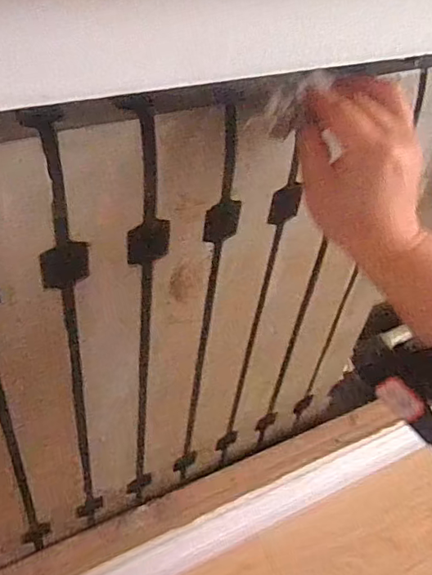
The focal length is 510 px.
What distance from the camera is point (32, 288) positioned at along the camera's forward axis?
0.359 metres

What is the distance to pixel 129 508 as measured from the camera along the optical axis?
70.3 centimetres

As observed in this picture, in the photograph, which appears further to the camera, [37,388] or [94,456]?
[94,456]

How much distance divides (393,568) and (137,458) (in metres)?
0.396

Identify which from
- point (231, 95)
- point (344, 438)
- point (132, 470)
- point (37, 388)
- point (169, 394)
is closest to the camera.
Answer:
point (231, 95)

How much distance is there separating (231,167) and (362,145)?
0.102m

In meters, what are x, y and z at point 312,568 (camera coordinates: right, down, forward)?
(0.123, 0.362, 0.789)

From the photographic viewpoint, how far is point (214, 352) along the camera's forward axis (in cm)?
55.8

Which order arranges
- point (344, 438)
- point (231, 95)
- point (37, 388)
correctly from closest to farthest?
point (231, 95) → point (37, 388) → point (344, 438)

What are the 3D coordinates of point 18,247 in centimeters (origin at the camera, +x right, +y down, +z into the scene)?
(-12.9, -2.8, 32.5)

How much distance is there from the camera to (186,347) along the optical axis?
51.3cm

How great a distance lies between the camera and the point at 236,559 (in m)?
0.778

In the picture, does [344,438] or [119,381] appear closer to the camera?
[119,381]

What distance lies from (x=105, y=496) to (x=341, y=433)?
12.13 inches

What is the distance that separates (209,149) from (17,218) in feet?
0.445

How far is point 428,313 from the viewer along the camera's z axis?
33.1 cm

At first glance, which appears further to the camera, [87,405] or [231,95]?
[87,405]

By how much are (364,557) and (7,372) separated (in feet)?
1.962

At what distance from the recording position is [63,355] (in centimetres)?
43.2

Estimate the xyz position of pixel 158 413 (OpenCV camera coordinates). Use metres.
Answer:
(-0.064, 0.127, 0.580)

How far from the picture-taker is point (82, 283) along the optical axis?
38.2 centimetres

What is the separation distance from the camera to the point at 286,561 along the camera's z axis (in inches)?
31.07

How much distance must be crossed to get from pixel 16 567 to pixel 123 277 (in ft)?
1.440
